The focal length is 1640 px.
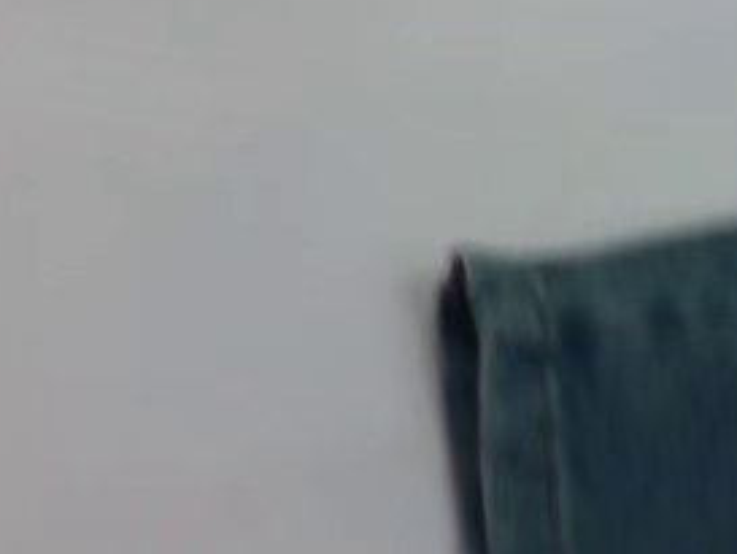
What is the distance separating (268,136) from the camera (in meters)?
0.43

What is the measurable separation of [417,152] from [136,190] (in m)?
0.07

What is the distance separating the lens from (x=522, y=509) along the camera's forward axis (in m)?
0.36

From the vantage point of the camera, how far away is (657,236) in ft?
1.36

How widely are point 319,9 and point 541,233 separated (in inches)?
3.83

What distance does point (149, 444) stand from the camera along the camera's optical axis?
1.204ft

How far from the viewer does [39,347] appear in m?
0.38

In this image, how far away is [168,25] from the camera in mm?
452

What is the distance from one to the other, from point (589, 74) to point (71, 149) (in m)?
0.14

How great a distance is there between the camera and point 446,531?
0.36 meters

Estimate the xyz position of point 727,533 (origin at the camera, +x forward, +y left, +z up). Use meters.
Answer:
(0.361, -0.077, -0.055)

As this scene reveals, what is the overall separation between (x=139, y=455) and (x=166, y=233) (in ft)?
0.22

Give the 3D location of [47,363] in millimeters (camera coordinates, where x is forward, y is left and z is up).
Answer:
(380, 74, -20)

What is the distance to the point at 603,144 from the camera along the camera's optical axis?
439 millimetres

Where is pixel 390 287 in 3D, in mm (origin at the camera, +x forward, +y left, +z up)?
(402, -5, -3)

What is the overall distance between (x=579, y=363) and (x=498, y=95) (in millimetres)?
96

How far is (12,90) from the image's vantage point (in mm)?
433

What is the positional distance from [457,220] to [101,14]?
0.12m
